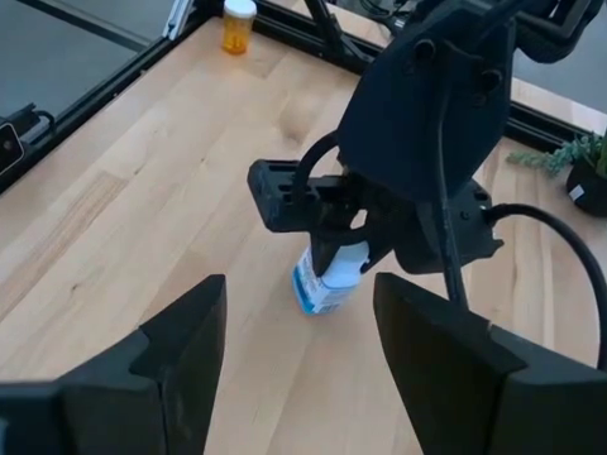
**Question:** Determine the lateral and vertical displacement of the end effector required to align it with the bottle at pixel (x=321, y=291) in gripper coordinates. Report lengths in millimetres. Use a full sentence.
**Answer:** The sideways and vertical offset from the gripper's axis to the bottle at pixel (x=321, y=291) is 35 millimetres right and 121 millimetres down.

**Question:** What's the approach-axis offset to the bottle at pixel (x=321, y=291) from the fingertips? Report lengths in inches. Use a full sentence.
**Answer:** The approach-axis offset between the TCP and the bottle at pixel (x=321, y=291) is 8.4 inches.

